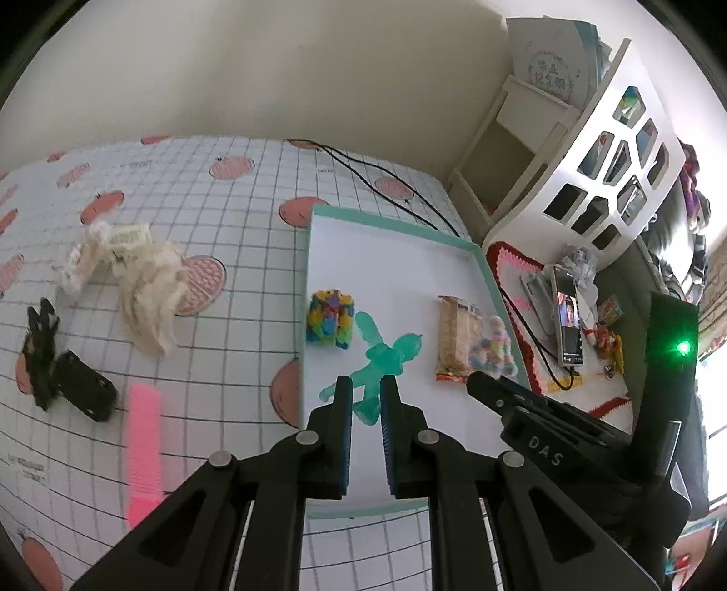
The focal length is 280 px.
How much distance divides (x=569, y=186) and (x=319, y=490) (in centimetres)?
51.0

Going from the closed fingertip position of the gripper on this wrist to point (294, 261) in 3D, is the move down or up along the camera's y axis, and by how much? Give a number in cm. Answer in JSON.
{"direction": "up", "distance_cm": 8.7}

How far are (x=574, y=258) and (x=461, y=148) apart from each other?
33.9 centimetres

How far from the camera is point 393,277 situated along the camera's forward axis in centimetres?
30.2

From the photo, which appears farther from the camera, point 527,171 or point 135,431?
point 527,171

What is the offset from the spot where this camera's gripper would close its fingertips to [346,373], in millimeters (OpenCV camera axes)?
(-12, 16, 96)

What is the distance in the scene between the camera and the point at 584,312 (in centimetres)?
39.8

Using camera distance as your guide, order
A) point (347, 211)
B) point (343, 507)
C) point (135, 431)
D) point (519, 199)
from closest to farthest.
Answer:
point (135, 431) → point (343, 507) → point (347, 211) → point (519, 199)

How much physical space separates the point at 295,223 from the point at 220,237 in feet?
0.290

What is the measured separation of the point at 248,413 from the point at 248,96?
53.7 cm

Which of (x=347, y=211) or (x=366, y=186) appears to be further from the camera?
(x=366, y=186)

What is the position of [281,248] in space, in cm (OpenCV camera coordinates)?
(-8.3, -6.6, 28.0)

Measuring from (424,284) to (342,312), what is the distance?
130 millimetres

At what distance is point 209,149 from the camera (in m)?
0.344

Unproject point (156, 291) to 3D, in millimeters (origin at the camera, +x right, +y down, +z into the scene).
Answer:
(-133, -14, 147)

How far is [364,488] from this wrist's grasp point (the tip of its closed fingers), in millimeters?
109

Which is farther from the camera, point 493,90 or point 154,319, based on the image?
point 493,90

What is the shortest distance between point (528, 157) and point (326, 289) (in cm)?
45.6

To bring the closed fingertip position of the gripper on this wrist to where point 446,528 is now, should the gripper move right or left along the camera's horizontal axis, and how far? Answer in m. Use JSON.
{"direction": "right", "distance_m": 0.018}

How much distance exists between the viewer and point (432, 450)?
0.070m

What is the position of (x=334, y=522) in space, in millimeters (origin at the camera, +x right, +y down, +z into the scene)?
(-19, 153, 161)

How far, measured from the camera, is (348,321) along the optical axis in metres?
0.223

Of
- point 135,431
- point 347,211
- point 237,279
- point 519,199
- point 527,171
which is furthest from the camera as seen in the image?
point 519,199

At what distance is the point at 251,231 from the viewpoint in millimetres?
281

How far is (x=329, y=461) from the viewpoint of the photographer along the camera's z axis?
0.070 metres

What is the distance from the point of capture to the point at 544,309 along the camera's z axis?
39.0cm

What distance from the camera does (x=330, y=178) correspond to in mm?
381
